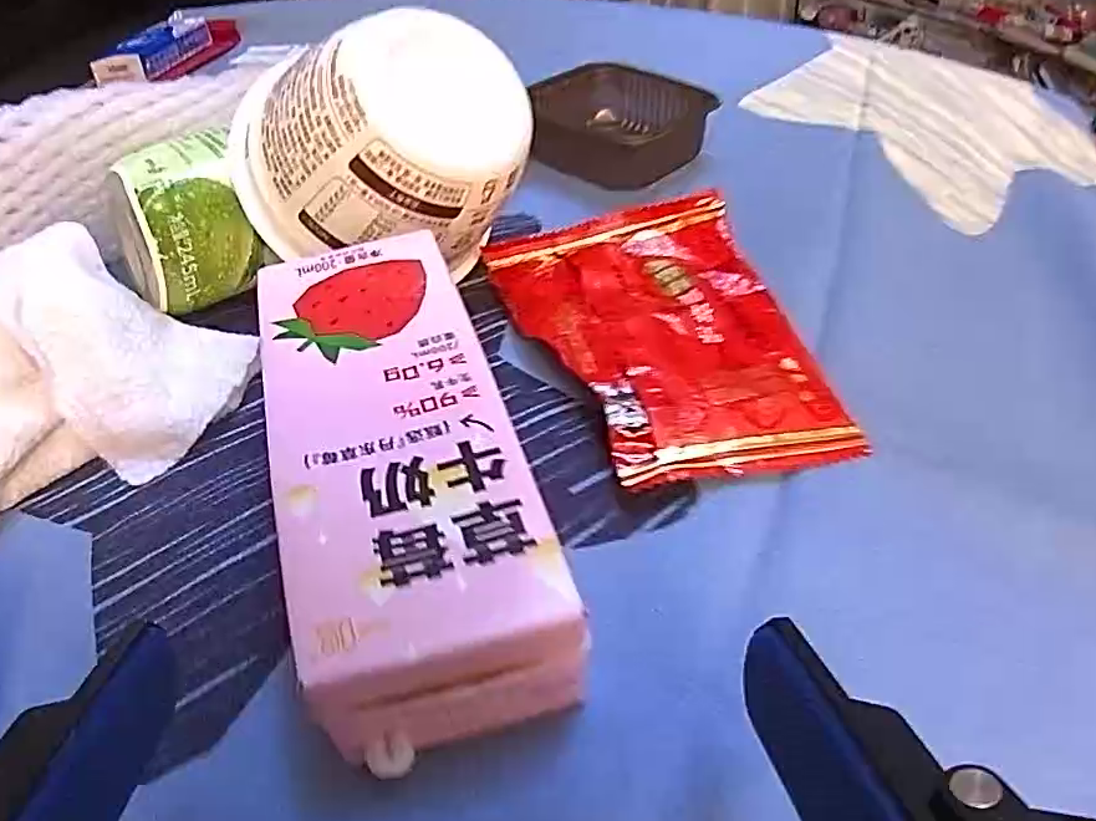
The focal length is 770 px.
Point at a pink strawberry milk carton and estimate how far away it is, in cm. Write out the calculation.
Location: (411, 482)
Opposite edges: (278, 542), (524, 452)
Size in pixels = sqrt((524 - 278)^2 + (542 - 452)^2) = 262 px
Actual size ≈ 4.7 cm
Distance = focal length * actual size / size in pixels = 770 * 4.7 / 262 = 13.8 cm
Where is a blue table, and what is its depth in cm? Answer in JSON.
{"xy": [900, 555], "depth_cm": 15.7}
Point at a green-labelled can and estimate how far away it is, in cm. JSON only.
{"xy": [185, 222], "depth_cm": 21.2}
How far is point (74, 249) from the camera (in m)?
0.210
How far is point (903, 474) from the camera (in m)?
0.172
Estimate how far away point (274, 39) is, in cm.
48.5
